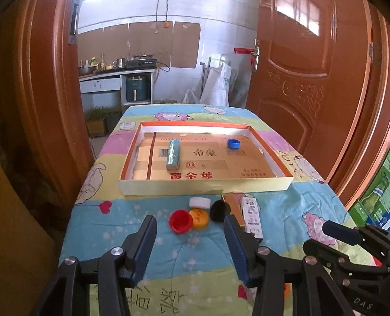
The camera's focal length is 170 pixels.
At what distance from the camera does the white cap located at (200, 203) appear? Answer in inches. ~8.6 in
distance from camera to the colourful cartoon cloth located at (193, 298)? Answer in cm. ~12.9 cm
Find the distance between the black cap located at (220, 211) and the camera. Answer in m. ~0.221 m
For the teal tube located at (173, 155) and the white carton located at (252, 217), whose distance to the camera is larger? the teal tube
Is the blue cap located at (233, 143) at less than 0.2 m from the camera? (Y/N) N
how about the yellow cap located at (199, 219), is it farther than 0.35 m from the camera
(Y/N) N
